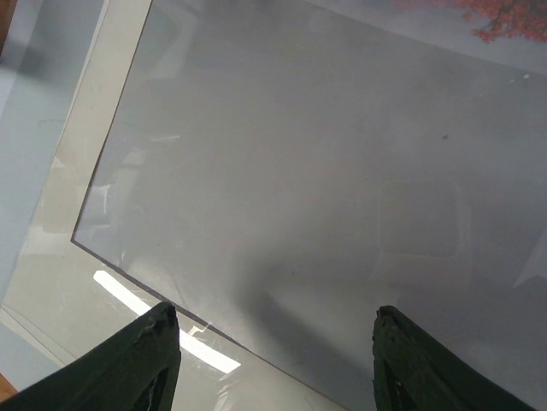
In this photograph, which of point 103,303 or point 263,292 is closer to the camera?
point 263,292

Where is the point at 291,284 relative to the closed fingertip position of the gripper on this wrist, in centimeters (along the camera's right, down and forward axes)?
(0.4, -0.7, 1.2)

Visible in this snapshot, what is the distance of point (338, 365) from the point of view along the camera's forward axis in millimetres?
101

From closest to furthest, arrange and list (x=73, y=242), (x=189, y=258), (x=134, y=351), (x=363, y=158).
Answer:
(x=134, y=351), (x=363, y=158), (x=189, y=258), (x=73, y=242)

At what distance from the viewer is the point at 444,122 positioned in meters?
0.09

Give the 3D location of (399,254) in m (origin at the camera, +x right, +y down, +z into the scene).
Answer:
(0.036, 0.015, 0.096)

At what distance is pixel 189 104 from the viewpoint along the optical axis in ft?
0.41

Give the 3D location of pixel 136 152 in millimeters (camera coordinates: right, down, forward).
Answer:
(-54, -20, 131)

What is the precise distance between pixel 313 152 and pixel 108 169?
85 mm

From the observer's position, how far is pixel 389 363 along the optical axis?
0.265 ft

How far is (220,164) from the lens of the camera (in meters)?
0.12

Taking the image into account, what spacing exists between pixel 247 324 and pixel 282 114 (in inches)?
2.78

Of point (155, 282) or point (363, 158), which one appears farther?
point (155, 282)

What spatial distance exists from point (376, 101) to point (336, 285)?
2.24 inches

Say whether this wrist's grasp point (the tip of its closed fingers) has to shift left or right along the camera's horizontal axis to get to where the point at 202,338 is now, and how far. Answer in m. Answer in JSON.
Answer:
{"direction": "left", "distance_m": 0.027}

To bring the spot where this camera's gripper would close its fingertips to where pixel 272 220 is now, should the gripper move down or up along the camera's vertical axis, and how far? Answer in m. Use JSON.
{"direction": "up", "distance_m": 0.027}

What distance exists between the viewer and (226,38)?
0.390ft

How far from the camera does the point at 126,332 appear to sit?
2.89 inches

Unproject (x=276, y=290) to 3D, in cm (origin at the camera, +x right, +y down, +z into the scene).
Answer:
(0.1, 2.8, 10.9)

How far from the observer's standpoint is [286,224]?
0.11 meters

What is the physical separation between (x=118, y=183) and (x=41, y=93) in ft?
0.21

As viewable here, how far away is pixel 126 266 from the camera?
131mm

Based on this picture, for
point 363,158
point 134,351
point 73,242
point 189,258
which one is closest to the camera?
point 134,351

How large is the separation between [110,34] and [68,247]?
92mm

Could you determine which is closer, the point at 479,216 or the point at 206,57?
the point at 479,216

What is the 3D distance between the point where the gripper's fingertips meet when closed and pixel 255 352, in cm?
2.4

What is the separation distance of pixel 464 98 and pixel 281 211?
2.44 inches
